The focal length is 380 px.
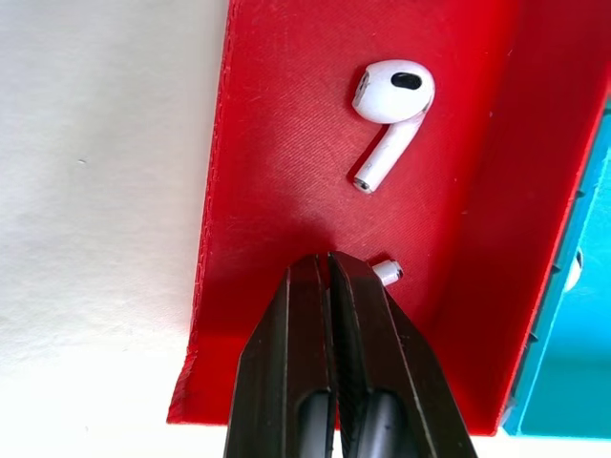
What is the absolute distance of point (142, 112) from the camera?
9.5cm

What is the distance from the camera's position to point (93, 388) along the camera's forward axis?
0.115 meters

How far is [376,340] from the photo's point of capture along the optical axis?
0.063 m

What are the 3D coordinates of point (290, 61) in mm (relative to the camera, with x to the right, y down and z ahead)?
(-3, -42, 96)

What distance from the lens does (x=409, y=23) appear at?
0.098m

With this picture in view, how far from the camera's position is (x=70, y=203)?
0.099m

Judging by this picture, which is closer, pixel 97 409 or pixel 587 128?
pixel 587 128

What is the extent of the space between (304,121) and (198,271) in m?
0.049

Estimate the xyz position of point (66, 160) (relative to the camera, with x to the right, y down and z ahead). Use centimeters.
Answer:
(-6.0, -1.7, 9.6)

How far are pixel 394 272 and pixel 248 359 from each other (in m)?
0.061

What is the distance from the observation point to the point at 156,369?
116 millimetres

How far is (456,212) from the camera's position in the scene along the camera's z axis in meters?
0.114

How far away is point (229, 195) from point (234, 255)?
0.055 ft

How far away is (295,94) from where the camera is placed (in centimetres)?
9.7

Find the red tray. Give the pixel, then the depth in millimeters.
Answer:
(278, 192), 102 millimeters

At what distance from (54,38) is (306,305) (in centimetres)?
8.6
